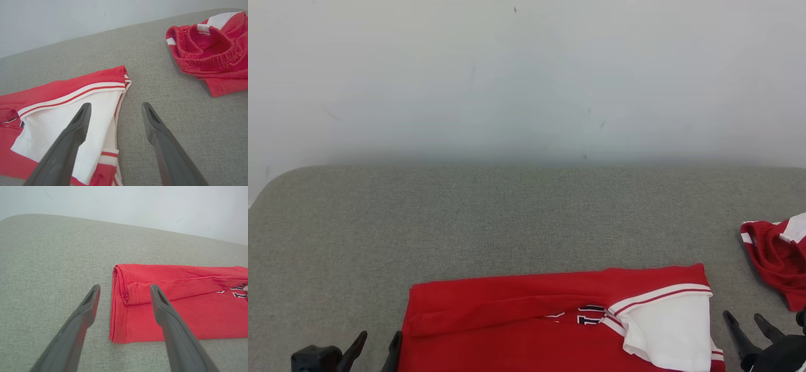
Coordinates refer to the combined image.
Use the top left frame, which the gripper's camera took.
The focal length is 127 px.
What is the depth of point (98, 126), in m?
0.157
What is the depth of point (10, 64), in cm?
38.2
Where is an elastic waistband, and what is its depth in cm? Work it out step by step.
Position in the image: (213, 49)
Endpoints: (171, 48), (238, 48)
Size in pixels = 238 − 171 = 67 px
True size ≈ 9.2 cm
Depth = focal length × true size / size in pixels = 127 × 9.2 / 67 = 17.4 cm
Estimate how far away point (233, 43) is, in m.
0.150
